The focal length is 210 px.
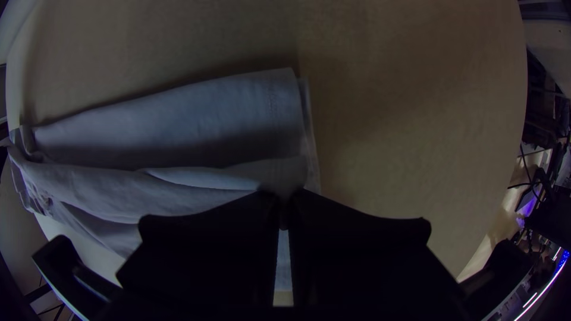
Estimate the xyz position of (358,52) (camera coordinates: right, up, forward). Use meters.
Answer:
(0.047, 0.053, 0.117)

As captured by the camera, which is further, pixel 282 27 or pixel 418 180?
pixel 418 180

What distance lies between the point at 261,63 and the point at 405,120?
0.107 metres

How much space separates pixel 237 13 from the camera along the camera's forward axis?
0.109 metres

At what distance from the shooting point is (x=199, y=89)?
0.337 feet

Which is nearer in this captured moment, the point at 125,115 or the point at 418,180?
the point at 125,115

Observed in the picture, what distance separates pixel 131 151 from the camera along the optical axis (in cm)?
11.9

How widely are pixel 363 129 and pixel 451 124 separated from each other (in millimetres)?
87

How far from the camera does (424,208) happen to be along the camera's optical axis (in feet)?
0.501

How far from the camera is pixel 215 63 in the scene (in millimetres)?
118

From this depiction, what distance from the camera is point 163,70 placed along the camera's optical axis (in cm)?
11.8

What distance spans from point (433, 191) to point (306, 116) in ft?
0.475

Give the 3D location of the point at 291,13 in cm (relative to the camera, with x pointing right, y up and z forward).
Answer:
(0.4, 7.5, 11.0)

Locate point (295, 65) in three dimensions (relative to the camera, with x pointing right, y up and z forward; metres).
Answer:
(0.007, 0.043, 0.120)

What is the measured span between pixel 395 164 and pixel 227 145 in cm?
12.1

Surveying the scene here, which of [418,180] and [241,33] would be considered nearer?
[241,33]

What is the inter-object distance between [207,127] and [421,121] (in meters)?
0.148

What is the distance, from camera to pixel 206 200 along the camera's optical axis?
0.119 metres

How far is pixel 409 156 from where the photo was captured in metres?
0.137

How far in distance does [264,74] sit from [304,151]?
4.8 centimetres

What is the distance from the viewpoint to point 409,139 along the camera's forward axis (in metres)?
0.133
